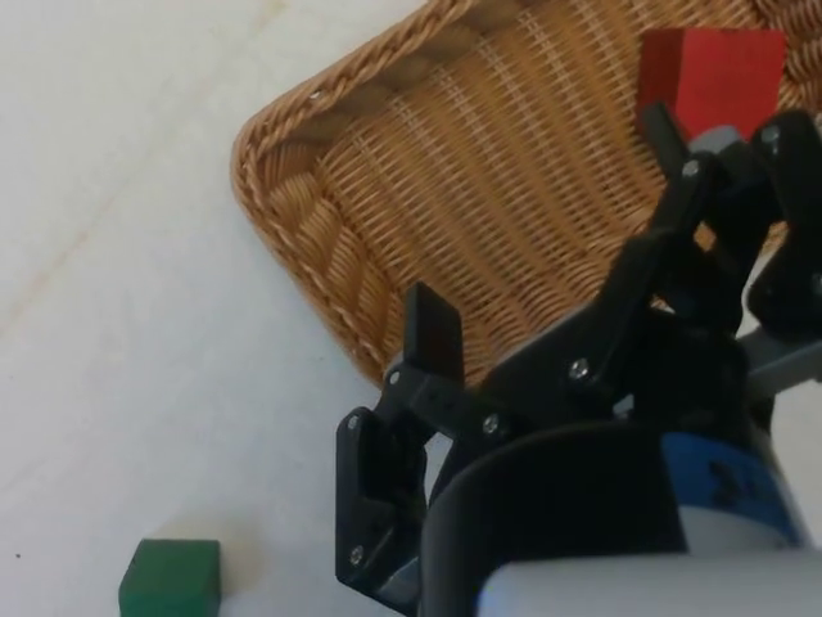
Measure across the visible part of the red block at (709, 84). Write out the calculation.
True span ~ 6.6 cm
Edges: (638, 84), (780, 84)
Span in the image = 780 - 638 = 142 px
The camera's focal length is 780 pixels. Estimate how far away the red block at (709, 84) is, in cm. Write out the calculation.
Distance from the camera = focal length * true span / span in the image = 780 * 6.6 / 142 = 36.3 cm
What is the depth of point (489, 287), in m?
0.440
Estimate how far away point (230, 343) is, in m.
0.457
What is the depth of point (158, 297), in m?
0.445
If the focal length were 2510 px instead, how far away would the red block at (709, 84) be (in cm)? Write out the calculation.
Distance from the camera = focal length * true span / span in the image = 2510 * 6.6 / 142 = 116.7 cm
